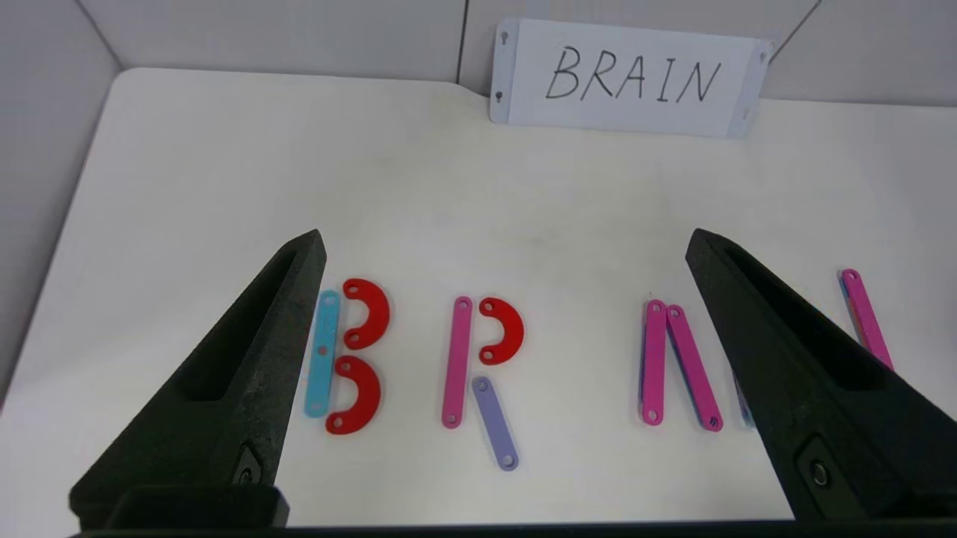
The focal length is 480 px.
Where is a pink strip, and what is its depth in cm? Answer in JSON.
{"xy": [453, 404], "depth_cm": 44.1}
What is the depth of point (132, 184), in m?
0.507
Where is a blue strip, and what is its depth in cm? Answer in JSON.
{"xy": [327, 359], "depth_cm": 43.9}
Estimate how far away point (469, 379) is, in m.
0.459
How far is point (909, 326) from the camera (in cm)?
54.2
